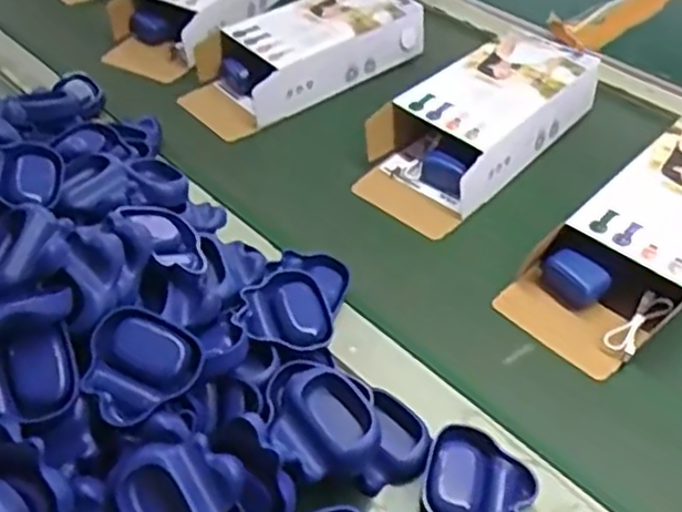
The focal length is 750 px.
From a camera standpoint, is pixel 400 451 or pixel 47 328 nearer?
pixel 47 328

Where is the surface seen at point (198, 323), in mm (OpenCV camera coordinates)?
(-88, 41, 460)

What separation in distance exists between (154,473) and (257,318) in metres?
0.12

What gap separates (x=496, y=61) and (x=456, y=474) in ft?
1.25

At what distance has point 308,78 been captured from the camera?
0.67 metres

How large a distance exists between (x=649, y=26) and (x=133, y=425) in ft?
2.29

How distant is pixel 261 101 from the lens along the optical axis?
649 mm

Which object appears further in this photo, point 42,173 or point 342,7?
point 342,7

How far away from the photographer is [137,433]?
1.306ft

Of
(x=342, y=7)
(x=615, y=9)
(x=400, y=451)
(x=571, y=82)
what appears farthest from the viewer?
(x=615, y=9)

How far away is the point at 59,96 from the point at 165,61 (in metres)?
0.13

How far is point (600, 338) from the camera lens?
1.725ft

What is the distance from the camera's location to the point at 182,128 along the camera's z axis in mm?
661

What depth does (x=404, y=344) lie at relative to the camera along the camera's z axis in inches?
20.73

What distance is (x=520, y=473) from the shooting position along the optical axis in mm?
441

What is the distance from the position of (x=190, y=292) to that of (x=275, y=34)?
312 mm

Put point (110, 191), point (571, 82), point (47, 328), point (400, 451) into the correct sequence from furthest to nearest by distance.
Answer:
point (571, 82)
point (110, 191)
point (400, 451)
point (47, 328)

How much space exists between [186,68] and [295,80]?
131 mm

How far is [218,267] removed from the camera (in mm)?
492

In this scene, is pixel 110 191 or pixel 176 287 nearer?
pixel 176 287

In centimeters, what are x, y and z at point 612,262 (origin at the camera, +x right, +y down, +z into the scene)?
(19.0, 0.4, 53.3)

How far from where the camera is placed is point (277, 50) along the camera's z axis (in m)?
0.66

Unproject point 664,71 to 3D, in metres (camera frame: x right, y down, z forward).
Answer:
(0.325, -0.186, 0.758)
